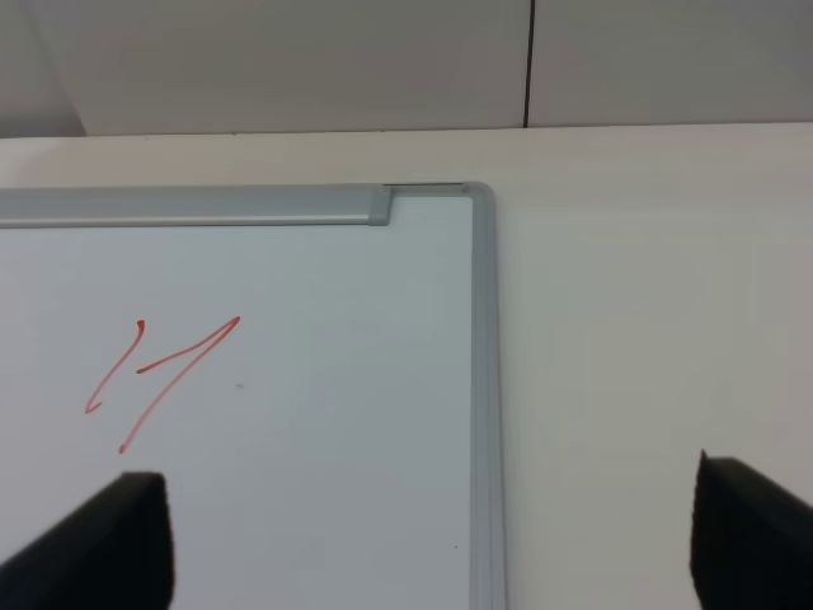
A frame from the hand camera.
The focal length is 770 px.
> How far ahead of the fingertips, along the gripper's axis, is the whiteboard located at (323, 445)? Reply in plain English.
It's 26.4 cm.
